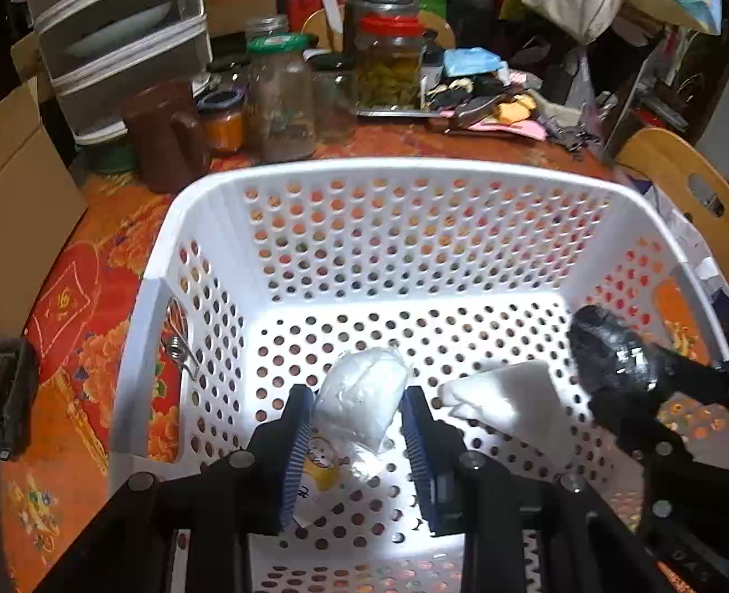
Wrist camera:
The spot at pixel (638, 256) has a depth from the camera of 19 centimeters.
The spot at pixel (189, 444) and the spot at pixel (597, 398) sit about 19 centimeters from each other.
In camera coordinates, the spot at pixel (597, 398) has a depth of 13 centimeters.
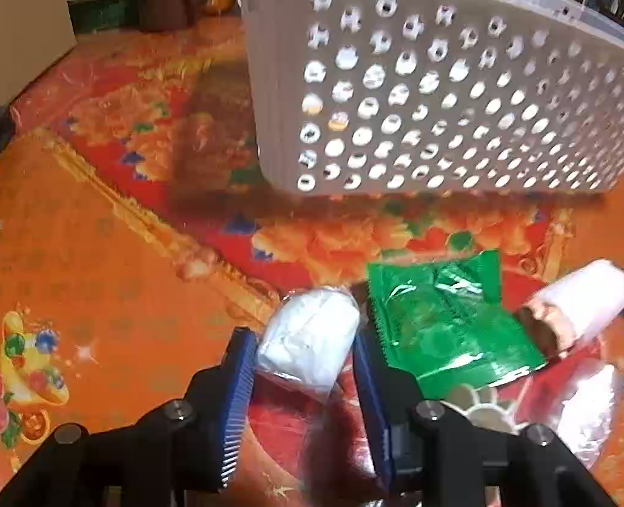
The spot at pixel (71, 405) has a depth from the camera of 12 centimeters.
The spot at pixel (233, 285) and the spot at pixel (546, 325) sit about 14 centimeters from each other.
In camera coordinates, the spot at pixel (530, 352) has a depth of 14 centimeters.
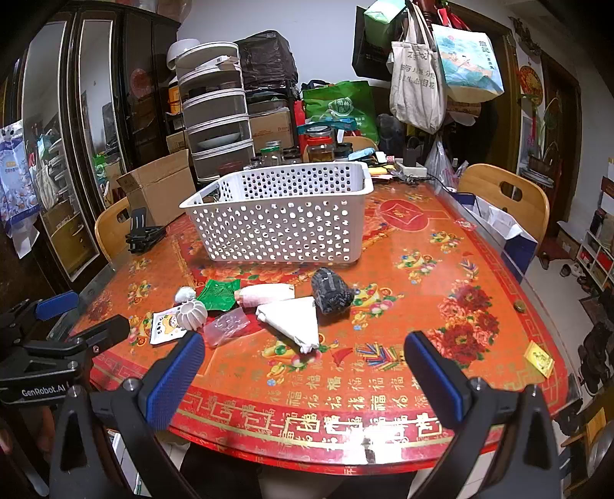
The spot at pixel (294, 433) has a depth from the camera of 18 centimeters.
The spot at pixel (294, 433) and the spot at pixel (206, 214) sit about 32 centimeters from each other.
In camera coordinates, the spot at pixel (250, 349) has a depth of 26 centimeters.
